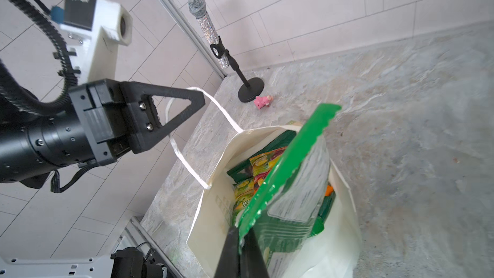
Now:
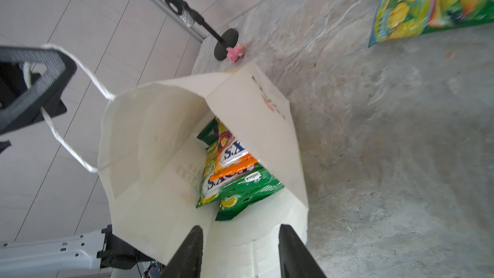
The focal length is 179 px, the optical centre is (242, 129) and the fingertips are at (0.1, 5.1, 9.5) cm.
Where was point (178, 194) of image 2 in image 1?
[218, 222]
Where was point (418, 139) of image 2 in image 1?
[435, 223]
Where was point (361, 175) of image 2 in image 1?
[387, 244]
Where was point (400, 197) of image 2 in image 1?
[422, 271]
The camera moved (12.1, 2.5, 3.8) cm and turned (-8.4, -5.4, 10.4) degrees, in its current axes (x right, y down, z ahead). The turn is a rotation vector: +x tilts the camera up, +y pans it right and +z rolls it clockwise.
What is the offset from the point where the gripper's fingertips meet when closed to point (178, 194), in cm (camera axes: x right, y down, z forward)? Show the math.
In image 1: (218, 222)
Lens distortion: small
Corrected for the turn = (218, 222) rotated by (8.4, 5.4, -10.4) degrees = (250, 192)
Disparity in x = 250 - 178 = 72 px
Pixels from centre = 250 - 242 = 8 px
Depth = (focal length * move right - pixels from centre * move ahead) / disparity = (179 * 12.1 - 8 * 3.8) / 72 = (2165.9 - 30.4) / 72 = 2135.5 / 72 = 29.7 cm
Right of the camera ≈ -10.4 cm
Down from the camera ≈ 9.9 cm
From the fingertips = (right, down, depth) - fingertips = (-10.4, 9.9, 29.7) - (0.1, 5.1, 9.5) = (-10.5, 4.8, 20.2) cm
Between the fingers? no
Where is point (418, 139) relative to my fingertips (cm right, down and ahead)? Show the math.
In image 1: (435, 223)
Lens distortion: small
Corrected for the turn = (435, 223) rotated by (8.4, 5.4, -10.4) degrees = (476, 162)
Disparity in x = 476 - 418 = 58 px
Pixels from centre = 476 - 242 = 234 px
Depth = (focal length * move right - pixels from centre * move ahead) / disparity = (179 * 12.1 - 234 * 3.8) / 58 = (2165.9 - 889.2) / 58 = 1276.7 / 58 = 22.0 cm
Right of the camera ≈ 21.7 cm
Down from the camera ≈ 1.1 cm
From the fingertips = (right, down, depth) - fingertips = (21.7, 1.1, 22.0) - (0.1, 5.1, 9.5) = (21.6, -4.0, 12.5) cm
Between the fingers? no
